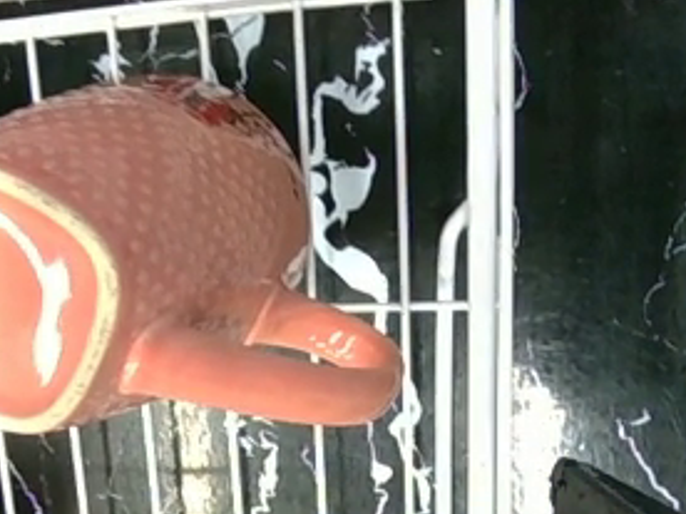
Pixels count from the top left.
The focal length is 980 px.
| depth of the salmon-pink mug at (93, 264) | 174 mm |
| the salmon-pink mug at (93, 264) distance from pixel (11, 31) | 128 mm |
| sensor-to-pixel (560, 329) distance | 312 mm |
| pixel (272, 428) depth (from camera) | 334 mm |
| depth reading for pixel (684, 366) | 308 mm |
